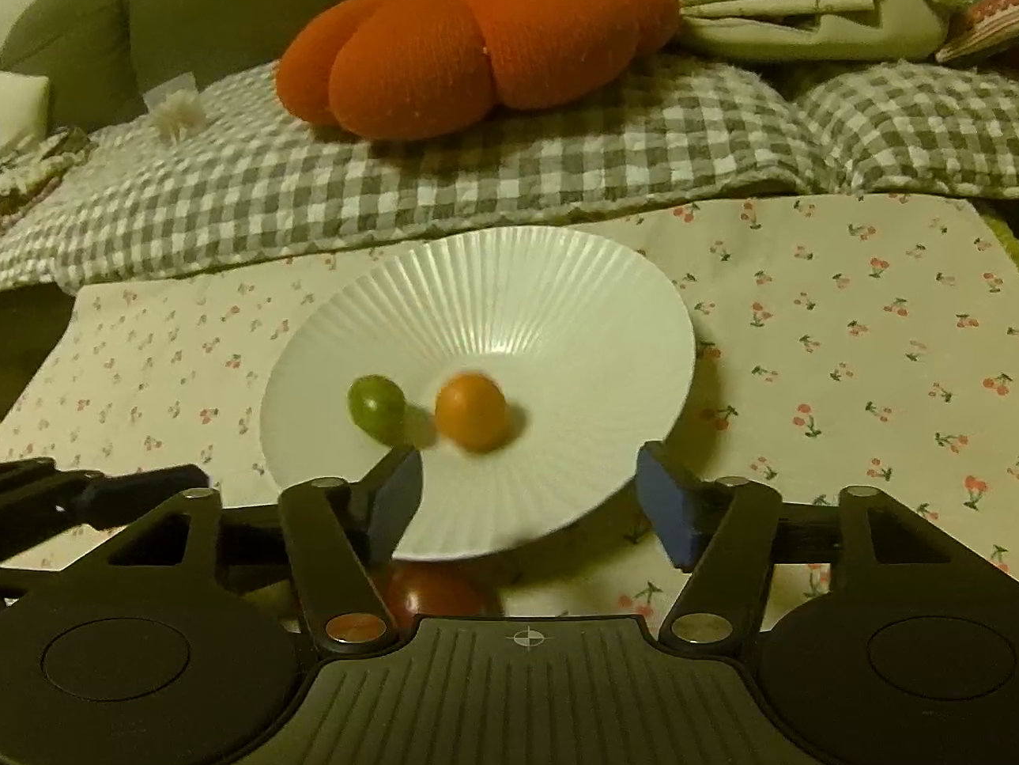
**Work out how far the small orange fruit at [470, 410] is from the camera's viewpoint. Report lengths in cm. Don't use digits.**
Twenty-six centimetres.

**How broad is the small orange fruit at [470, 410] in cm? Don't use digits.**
Three centimetres.

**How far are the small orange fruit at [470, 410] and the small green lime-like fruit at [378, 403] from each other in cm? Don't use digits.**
Four centimetres.

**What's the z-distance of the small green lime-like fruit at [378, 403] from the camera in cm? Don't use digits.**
Twenty-six centimetres.

